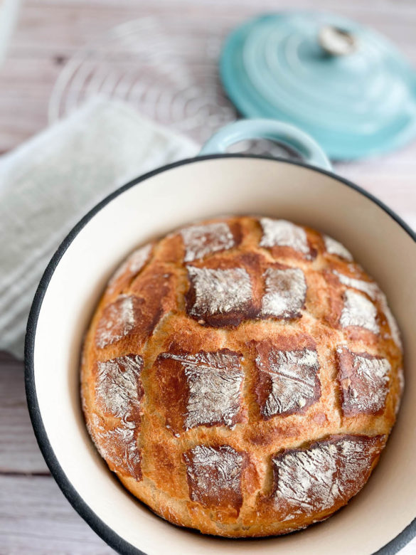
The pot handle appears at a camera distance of 549 mm.
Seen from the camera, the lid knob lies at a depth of 747 mm.
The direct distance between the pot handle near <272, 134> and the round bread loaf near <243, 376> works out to 187 mm.
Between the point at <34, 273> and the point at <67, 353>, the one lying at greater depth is the point at <34, 273>.
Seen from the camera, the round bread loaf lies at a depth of 473 mm.
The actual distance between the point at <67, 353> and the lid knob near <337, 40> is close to 441 mm.
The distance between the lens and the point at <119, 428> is 479 mm.
